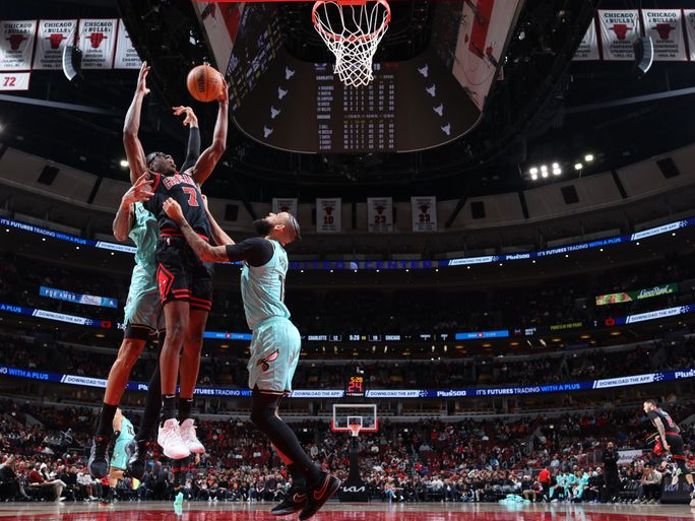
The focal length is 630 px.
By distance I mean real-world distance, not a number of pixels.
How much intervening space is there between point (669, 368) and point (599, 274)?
745 centimetres

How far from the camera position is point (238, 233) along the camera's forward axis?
32.9 metres

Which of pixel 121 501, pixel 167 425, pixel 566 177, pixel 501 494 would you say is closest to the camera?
pixel 167 425

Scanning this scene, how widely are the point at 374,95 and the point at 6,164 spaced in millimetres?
18841

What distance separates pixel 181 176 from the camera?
202 inches

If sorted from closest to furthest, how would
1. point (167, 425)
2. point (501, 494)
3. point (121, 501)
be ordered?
point (167, 425) → point (121, 501) → point (501, 494)

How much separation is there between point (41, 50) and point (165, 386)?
1511 centimetres

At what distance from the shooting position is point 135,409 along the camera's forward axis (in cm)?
3170

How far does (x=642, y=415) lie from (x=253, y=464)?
17915mm

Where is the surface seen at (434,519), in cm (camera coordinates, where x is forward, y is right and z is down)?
(583, 80, 240)

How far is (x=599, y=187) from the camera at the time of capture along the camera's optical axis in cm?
3102

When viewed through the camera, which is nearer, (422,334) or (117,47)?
(117,47)

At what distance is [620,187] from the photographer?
30668 mm

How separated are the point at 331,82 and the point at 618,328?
20.5 m

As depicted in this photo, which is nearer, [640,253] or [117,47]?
[117,47]

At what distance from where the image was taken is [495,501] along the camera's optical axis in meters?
21.3

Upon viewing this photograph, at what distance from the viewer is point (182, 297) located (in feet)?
15.1

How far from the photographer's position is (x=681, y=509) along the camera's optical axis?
917cm

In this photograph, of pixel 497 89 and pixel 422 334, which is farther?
pixel 422 334

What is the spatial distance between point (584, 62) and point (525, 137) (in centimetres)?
390

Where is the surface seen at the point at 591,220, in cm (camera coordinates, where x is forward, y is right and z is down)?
(3233, 1248, -202)

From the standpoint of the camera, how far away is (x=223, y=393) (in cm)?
3104

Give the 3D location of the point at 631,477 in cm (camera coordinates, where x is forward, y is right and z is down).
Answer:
(1875, 842, 645)
